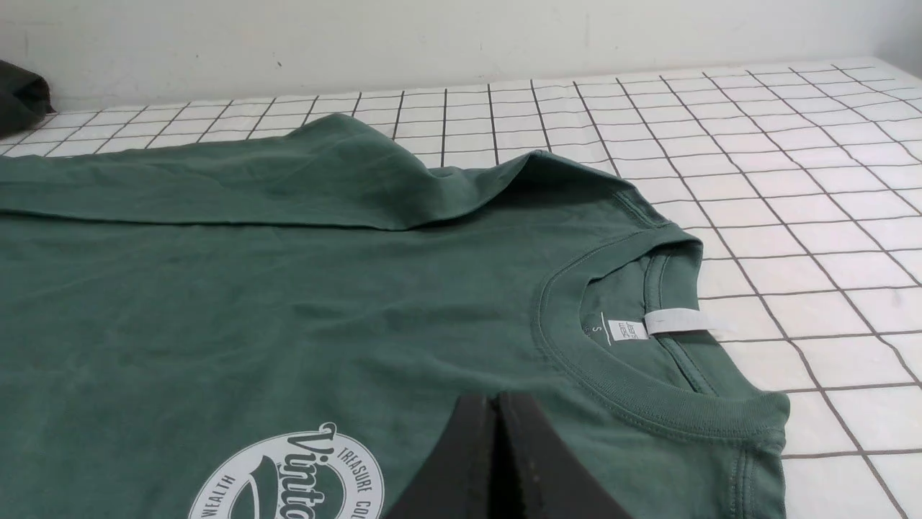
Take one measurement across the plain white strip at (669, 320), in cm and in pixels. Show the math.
True size ≈ 3.8 cm
Opposite edges: (645, 323), (711, 317)
Apparent size = √((711 − 645)² + (323 − 317)²) = 66 px
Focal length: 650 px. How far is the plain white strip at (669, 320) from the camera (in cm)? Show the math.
Distance = focal length × true size / apparent size = 650 × 3.8 / 66 = 37.4 cm
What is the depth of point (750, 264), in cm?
41.7
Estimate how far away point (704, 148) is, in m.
0.568
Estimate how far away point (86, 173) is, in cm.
53.2
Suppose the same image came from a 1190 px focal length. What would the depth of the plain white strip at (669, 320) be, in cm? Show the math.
Distance = focal length × true size / apparent size = 1190 × 3.8 / 66 = 68.5 cm
